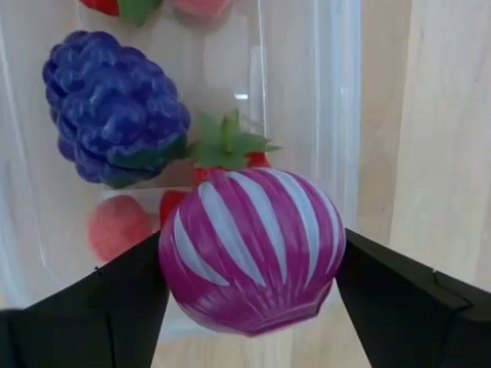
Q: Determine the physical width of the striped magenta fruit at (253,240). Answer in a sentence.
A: I'd say 4.6cm.
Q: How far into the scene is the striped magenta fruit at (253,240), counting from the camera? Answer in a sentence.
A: I'd say 7.4cm.
